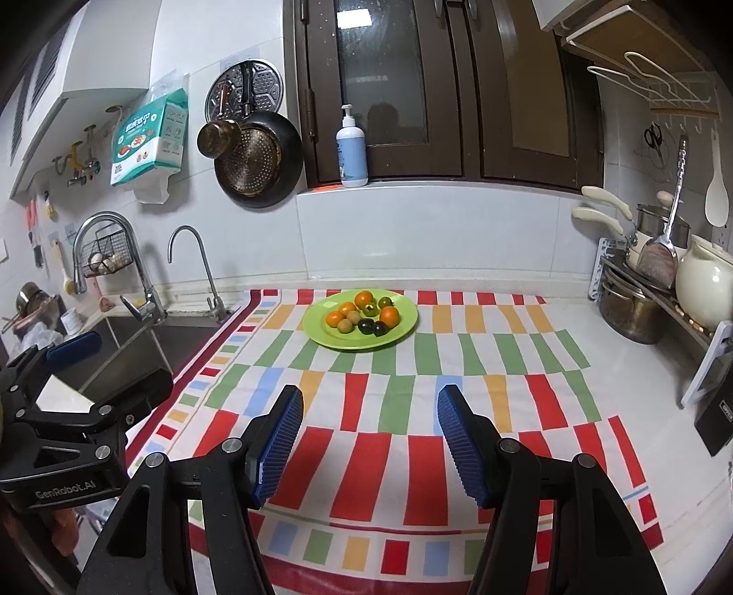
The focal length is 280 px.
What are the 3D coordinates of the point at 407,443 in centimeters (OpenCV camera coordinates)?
(4.3, 15.2, 30.8)

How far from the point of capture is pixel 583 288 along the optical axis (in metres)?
0.560

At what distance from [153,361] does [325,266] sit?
611mm

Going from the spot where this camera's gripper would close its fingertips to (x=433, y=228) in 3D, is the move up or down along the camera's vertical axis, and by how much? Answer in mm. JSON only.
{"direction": "up", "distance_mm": 219}

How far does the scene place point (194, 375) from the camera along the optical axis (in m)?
0.437

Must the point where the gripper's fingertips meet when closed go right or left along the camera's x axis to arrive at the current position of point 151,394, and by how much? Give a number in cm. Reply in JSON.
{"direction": "left", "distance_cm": 10.7}

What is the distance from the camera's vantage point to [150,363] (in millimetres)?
646

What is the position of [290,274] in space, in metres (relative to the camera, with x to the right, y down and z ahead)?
(-0.198, -0.099, 0.668)

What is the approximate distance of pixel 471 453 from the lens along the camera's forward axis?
76mm

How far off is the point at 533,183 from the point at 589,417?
526 mm

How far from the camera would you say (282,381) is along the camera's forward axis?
41.5 centimetres

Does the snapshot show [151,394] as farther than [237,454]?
Yes

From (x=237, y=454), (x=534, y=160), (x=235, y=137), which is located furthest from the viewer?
(x=534, y=160)

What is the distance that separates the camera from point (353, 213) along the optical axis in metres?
0.575

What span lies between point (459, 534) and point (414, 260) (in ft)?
1.739

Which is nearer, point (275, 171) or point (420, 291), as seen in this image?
point (275, 171)

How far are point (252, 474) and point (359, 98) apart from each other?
2.279ft

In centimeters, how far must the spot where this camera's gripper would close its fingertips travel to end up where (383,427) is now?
22.8

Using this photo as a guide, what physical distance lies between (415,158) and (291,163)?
0.890 ft

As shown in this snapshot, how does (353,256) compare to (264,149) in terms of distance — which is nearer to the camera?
(264,149)

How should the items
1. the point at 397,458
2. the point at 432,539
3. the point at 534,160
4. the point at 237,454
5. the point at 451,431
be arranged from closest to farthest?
the point at 237,454 < the point at 451,431 < the point at 432,539 < the point at 397,458 < the point at 534,160

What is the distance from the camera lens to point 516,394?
0.352m

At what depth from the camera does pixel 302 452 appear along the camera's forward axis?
304 mm

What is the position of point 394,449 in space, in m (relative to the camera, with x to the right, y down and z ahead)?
(0.027, 0.157, 0.302)

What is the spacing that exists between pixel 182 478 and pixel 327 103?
2.287ft

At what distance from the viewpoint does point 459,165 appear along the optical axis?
55.0 cm

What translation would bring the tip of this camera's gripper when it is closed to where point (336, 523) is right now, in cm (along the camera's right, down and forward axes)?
(-3.5, 17.1, 9.3)
